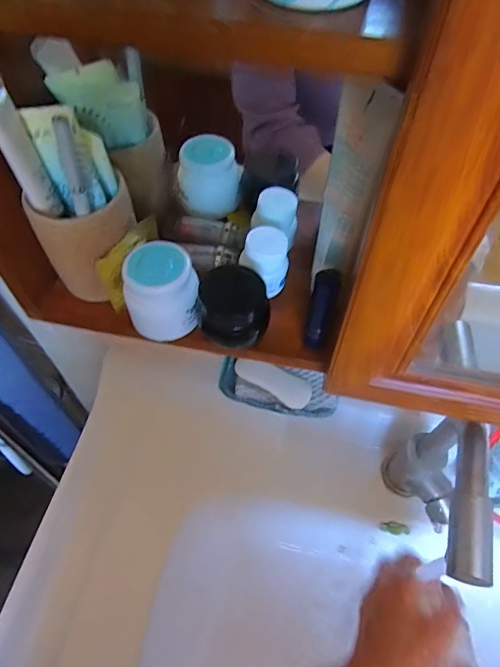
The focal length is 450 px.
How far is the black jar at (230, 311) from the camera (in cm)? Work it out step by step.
Opposite edges: (234, 264), (234, 348)
Real size ≈ 6.3 cm
Size in the image = 348 - 264 = 84 px
Depth = focal length * real size / size in the image = 450 * 6.3 / 84 = 33.8 cm
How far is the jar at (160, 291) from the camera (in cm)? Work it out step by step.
Opposite edges: (160, 240), (160, 342)
Real size ≈ 7.7 cm
Size in the image = 342 - 240 = 102 px
Depth = focal length * real size / size in the image = 450 * 7.7 / 102 = 34.0 cm
